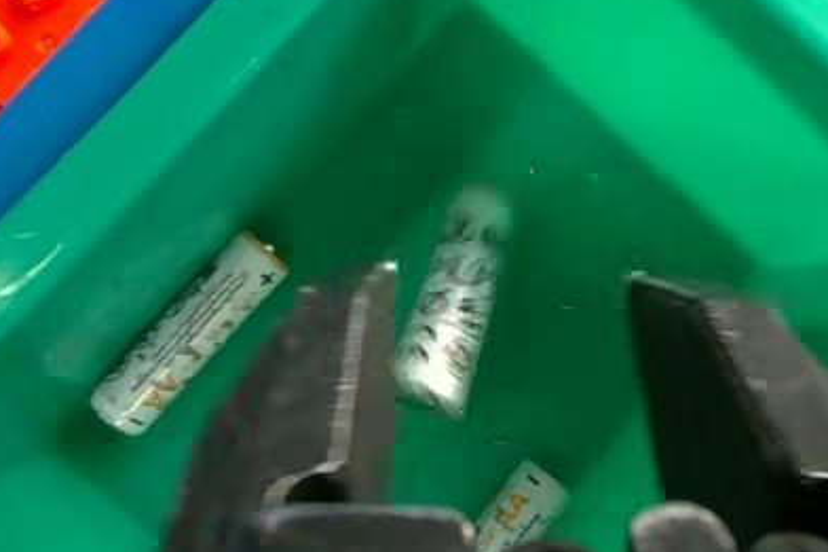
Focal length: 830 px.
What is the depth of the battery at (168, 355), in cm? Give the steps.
Real size ≈ 4.9 cm
Edge pixels: (107, 423), (267, 248)
Size in pixels = √((267 - 107)² + (423 - 248)²) = 237 px
Depth = focal length · real size / size in pixels = 830 · 4.9 / 237 = 17.2 cm
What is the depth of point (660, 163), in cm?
20.2
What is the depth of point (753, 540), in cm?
7.2
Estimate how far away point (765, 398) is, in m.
0.075
